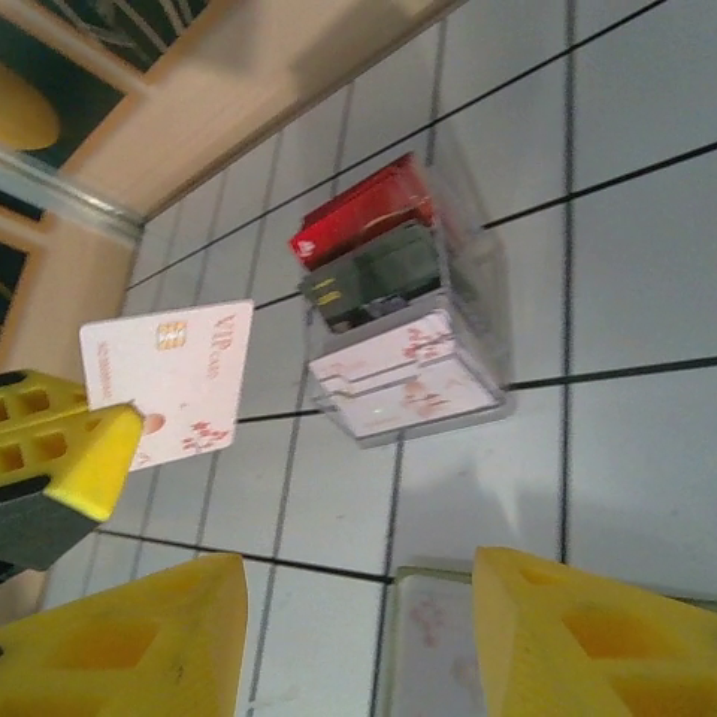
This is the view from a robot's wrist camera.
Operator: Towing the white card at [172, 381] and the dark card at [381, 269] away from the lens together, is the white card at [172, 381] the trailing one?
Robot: yes
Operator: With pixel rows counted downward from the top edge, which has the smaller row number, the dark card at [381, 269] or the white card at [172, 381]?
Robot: the dark card
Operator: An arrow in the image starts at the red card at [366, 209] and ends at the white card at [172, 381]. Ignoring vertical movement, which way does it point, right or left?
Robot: left
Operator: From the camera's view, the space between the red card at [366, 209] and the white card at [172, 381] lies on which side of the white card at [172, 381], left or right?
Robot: right
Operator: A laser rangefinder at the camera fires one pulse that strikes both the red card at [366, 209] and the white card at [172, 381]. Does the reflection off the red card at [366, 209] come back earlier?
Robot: no
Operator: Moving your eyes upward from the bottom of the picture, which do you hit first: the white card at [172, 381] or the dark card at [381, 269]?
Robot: the white card
